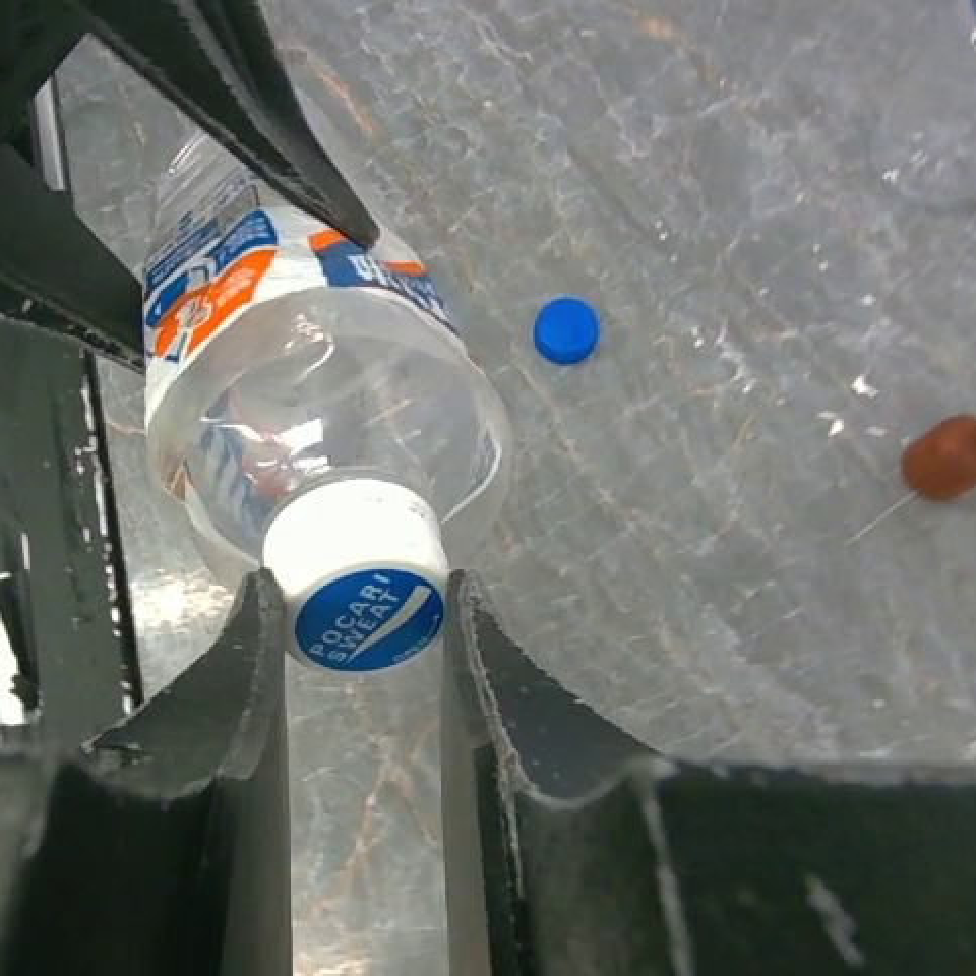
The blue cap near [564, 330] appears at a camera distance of 41.0 centimetres.
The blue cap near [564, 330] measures 3.0 centimetres across.
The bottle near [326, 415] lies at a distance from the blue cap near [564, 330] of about 27.6 centimetres.
